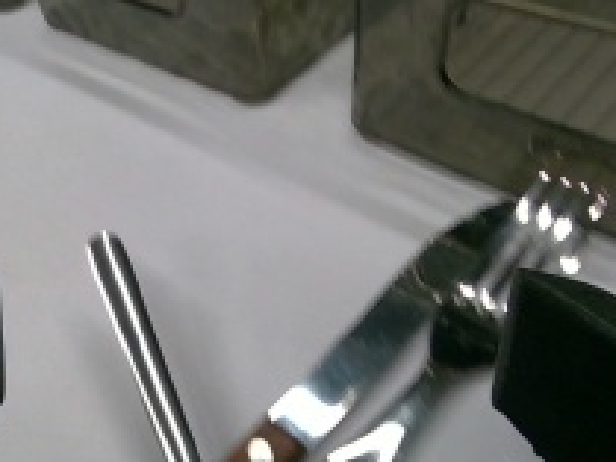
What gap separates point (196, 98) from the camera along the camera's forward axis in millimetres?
265

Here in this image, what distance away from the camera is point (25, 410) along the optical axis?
0.550 feet

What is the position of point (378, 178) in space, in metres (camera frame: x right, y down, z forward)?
(0.022, -0.018, 0.226)

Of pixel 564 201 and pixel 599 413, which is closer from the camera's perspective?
pixel 599 413

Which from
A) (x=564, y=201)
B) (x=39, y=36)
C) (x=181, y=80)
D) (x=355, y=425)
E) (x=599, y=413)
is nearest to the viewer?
(x=599, y=413)

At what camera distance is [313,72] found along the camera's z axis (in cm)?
27.2

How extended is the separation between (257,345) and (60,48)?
20.5 centimetres

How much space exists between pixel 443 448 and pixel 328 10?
18.0cm

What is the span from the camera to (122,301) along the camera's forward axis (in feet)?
0.627

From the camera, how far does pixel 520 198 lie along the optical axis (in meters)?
0.214

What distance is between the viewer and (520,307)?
0.317ft

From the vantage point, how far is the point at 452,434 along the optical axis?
162 mm

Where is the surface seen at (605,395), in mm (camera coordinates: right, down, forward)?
(34, 19, 82)

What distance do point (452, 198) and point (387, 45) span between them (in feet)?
0.173

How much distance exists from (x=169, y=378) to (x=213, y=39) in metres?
0.136

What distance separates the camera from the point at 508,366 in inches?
3.89

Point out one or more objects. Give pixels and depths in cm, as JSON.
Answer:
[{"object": "knife", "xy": [343, 389], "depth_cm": 16.6}, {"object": "steel rod", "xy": [157, 395], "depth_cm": 16.9}]

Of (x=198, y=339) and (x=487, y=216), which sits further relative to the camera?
(x=487, y=216)
